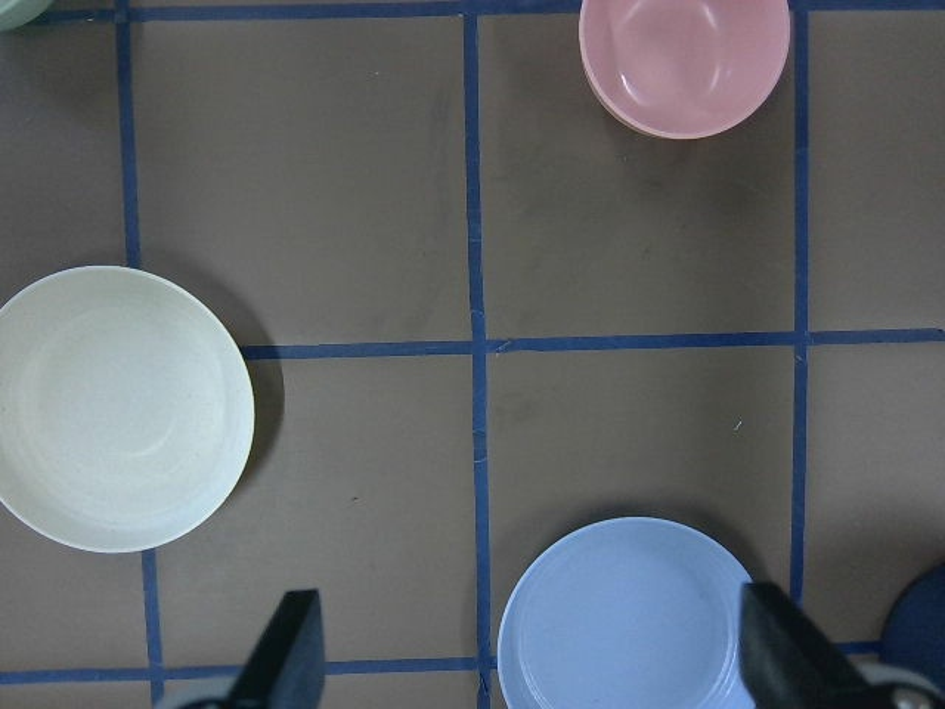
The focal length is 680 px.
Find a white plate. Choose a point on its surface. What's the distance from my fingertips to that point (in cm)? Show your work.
Where the fingertips would meet: at (527, 606), depth ≈ 16.0 cm
White plate: at (118, 409), depth ≈ 49.3 cm
Ahead = object depth - fingertip depth = 49.3 - 16.0 = 33.3 cm
Right of the fingertips ≈ -27.3 cm
Down from the fingertips ≈ -1.7 cm
Straight-line distance = √(ahead² + right² + down²) = √(33.3² + (-27.3)² + (-1.7)²) = 43.1 cm
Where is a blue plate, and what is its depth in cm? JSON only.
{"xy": [628, 621], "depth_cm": 51.7}
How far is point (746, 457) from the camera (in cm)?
51.2
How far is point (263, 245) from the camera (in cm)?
49.1
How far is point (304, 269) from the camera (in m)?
0.49
